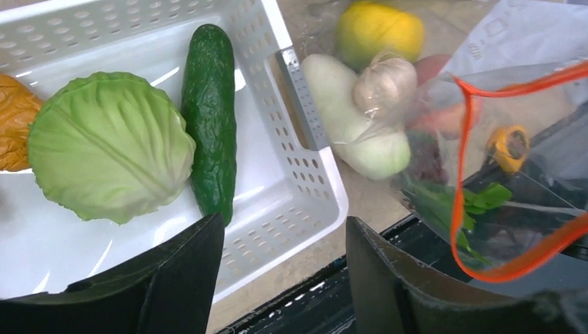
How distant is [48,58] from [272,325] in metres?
0.31

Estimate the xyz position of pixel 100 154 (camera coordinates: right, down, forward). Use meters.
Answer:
(-0.111, -0.007, 0.192)

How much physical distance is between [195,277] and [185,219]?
0.21 metres

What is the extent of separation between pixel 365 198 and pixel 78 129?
28.9 cm

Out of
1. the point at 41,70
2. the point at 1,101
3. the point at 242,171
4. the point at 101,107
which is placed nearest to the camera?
the point at 101,107

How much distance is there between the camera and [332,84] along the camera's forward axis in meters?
0.27

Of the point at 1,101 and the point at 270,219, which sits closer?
the point at 1,101

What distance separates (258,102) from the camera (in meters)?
0.31

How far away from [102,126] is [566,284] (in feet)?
2.37

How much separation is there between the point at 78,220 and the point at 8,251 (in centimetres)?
4.8

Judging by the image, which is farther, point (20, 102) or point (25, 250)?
point (25, 250)

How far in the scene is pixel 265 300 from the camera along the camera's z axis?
346mm

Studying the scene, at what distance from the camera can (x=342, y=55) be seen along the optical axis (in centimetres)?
28.1

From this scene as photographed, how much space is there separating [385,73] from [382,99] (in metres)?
0.02

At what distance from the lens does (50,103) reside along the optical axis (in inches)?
7.72

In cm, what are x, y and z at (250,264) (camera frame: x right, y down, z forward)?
(-3.4, 7.5, 25.9)

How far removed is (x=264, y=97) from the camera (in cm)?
29.7

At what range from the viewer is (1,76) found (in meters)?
0.23

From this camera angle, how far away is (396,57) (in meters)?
0.25

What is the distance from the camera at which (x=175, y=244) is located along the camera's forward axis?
104 millimetres

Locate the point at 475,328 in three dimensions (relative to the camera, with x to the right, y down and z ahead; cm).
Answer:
(2.5, 2.2, 4.5)

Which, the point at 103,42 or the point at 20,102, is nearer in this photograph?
the point at 20,102

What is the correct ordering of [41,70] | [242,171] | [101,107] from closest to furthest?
[101,107] < [41,70] < [242,171]
